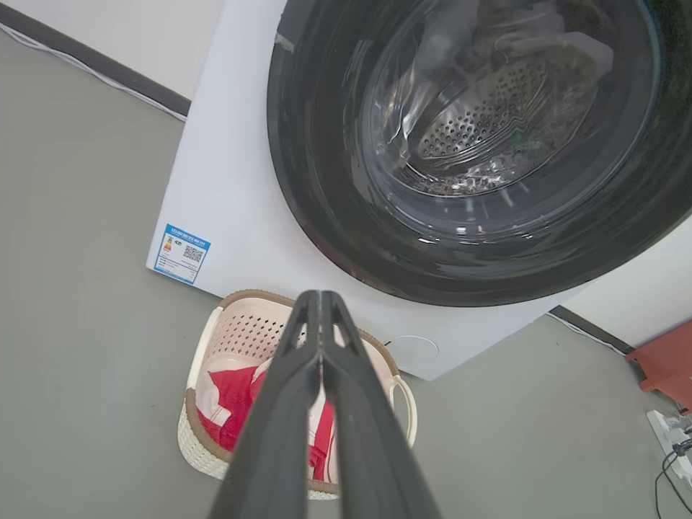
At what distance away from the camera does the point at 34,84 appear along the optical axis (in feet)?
2.440

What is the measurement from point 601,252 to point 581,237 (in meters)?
0.033

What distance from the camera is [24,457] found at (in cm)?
35.3

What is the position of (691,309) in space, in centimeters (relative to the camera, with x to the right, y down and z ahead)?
(158.0, 22.9, 163.3)

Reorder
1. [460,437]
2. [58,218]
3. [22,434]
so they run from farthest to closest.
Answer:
[460,437] > [58,218] > [22,434]

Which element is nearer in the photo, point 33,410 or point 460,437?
point 33,410

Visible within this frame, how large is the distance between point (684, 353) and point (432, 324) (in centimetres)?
180.7

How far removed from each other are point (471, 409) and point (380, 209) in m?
0.599

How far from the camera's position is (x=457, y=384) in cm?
85.4

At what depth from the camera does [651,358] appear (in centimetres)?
175.2

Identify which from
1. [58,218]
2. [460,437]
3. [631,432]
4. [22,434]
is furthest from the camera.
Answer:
[631,432]

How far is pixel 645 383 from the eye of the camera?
64.88 inches

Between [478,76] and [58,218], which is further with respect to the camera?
[58,218]

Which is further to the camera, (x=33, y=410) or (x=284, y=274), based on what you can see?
(x=284, y=274)

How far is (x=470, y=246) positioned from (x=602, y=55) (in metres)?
0.249

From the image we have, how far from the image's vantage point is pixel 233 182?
1.528 feet

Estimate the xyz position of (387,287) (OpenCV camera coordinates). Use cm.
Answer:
(5.9, 4.2, 52.5)

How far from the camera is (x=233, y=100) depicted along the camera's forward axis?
400mm

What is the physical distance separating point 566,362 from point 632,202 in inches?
41.79

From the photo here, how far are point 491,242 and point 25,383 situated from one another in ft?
2.091

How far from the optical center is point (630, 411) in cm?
135.4

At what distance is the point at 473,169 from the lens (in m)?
0.478

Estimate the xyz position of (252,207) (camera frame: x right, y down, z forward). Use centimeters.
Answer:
(-13.2, -7.2, 49.1)
